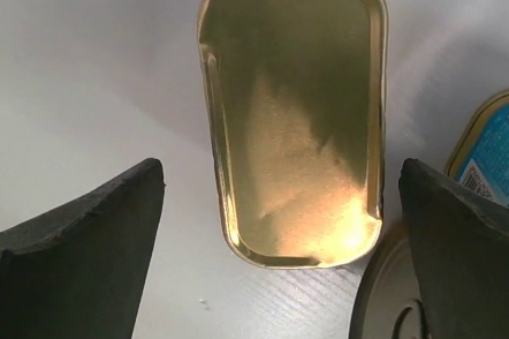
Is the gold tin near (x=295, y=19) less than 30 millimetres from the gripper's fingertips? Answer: no
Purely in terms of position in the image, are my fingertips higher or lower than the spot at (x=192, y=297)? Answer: higher
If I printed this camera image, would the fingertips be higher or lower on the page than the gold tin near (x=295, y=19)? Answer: lower
